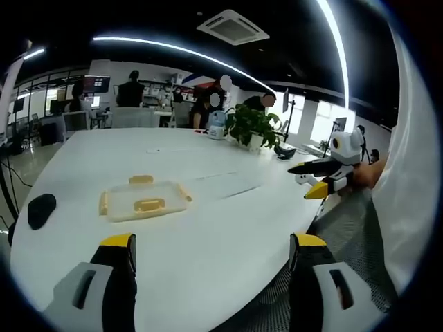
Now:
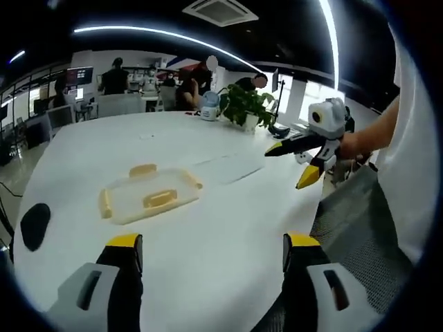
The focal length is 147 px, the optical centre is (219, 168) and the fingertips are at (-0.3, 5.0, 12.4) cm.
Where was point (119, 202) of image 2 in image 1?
[115, 204]
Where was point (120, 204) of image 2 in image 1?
[116, 205]
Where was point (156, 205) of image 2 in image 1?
[146, 210]
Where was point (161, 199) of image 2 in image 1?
[150, 205]
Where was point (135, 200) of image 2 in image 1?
[129, 204]
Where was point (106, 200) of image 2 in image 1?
[105, 201]
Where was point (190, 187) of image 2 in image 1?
[180, 198]
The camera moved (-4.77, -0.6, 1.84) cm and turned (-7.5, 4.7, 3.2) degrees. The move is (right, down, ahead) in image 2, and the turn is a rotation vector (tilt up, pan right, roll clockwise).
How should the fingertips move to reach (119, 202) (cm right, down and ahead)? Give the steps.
Same point in image 1: (115, 204)
Lens distortion: too large to triangulate
Depth ≈ 21.1 cm
Right of the camera ≈ -17.7 cm
Down from the camera ≈ 6.2 cm
From the fingertips = (right, down, depth) - fingertips = (-17.7, 6.2, 21.1) - (-0.3, 5.0, 12.4) = (-17.4, 1.2, 8.7) cm
Between the fingers? no
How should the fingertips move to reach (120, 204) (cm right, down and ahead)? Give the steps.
Same point in image 1: (116, 205)
Lens distortion: too large to triangulate
Depth ≈ 20.9 cm
Right of the camera ≈ -17.3 cm
Down from the camera ≈ 6.4 cm
From the fingertips = (right, down, depth) - fingertips = (-17.3, 6.4, 20.9) - (-0.3, 5.0, 12.4) = (-17.0, 1.4, 8.5) cm
Between the fingers? no
